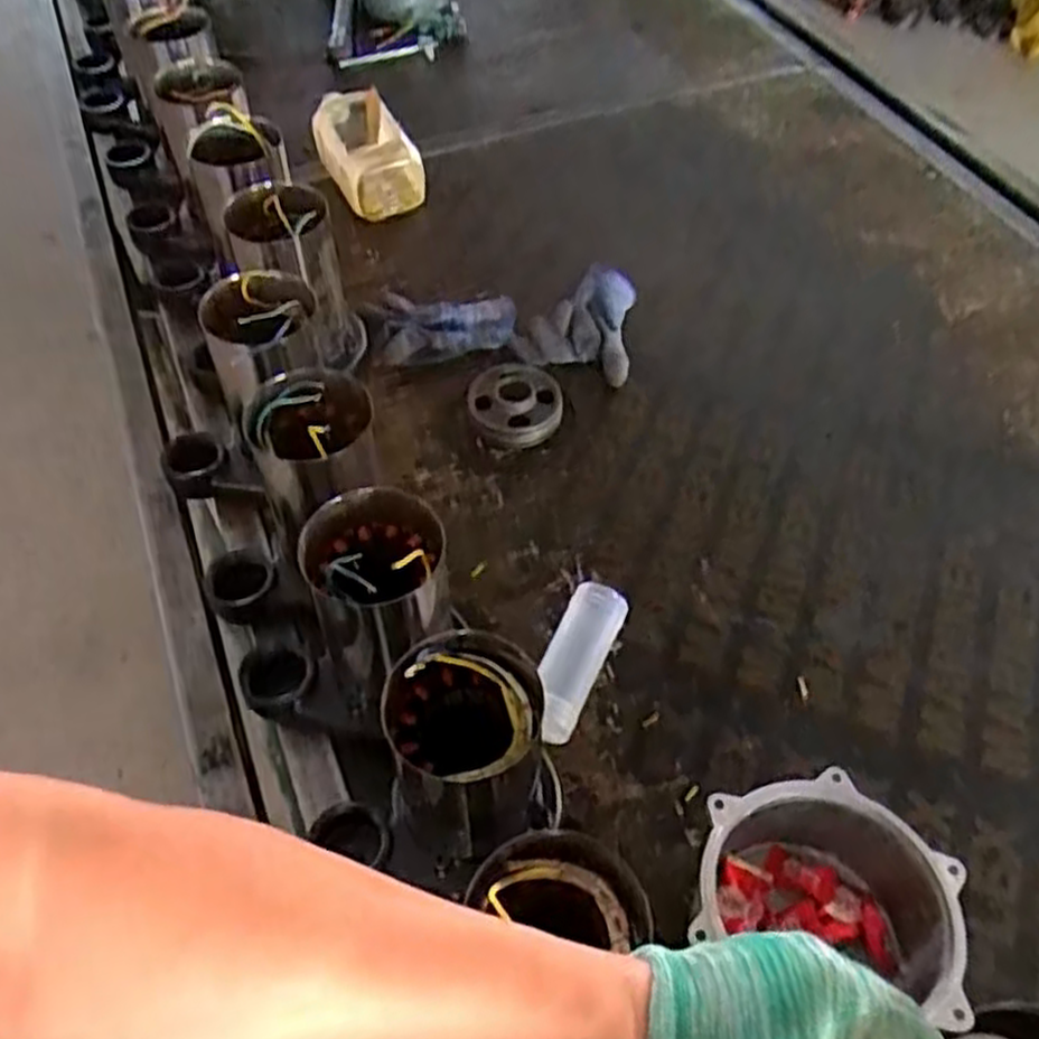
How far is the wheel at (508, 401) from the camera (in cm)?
85.4
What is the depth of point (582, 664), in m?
0.676
